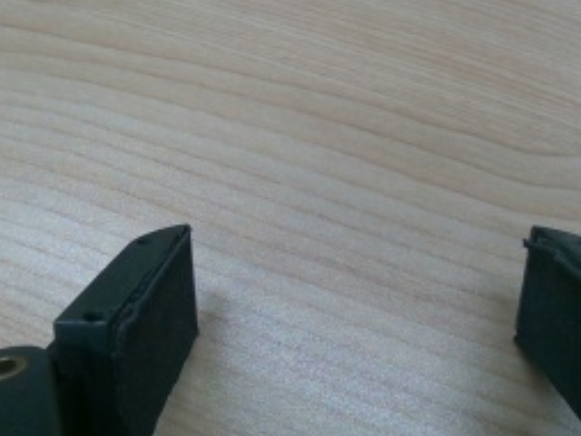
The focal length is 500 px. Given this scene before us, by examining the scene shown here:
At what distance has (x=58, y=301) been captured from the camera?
112mm

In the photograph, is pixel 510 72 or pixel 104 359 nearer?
pixel 104 359

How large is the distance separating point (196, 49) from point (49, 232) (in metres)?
0.068

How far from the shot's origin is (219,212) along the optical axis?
0.123 m

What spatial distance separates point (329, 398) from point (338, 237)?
37mm

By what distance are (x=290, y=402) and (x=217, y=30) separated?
112 mm

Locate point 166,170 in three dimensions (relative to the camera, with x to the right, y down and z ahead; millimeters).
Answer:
(-31, -12, 129)

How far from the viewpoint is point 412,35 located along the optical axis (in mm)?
150

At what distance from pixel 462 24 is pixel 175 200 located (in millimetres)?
102

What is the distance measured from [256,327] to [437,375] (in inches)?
1.54

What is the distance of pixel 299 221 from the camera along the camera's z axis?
120mm

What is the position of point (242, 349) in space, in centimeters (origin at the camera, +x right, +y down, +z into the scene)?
(-1.0, 2.8, 10.6)

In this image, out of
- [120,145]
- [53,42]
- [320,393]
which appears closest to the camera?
[320,393]

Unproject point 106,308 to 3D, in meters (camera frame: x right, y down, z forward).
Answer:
(-0.023, 0.012, 0.065)

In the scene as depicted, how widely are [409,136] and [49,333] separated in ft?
0.321

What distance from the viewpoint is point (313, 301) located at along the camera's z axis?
11.0 cm

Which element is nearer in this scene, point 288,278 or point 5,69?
point 288,278

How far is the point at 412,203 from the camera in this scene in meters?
0.121

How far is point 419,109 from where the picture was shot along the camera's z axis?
13.5cm

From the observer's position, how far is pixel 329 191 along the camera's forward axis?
0.124 m

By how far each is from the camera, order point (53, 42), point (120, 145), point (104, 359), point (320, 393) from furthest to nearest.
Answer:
point (53, 42) > point (120, 145) > point (320, 393) > point (104, 359)

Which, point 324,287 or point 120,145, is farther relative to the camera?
point 120,145

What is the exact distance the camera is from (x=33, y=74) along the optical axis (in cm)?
14.8
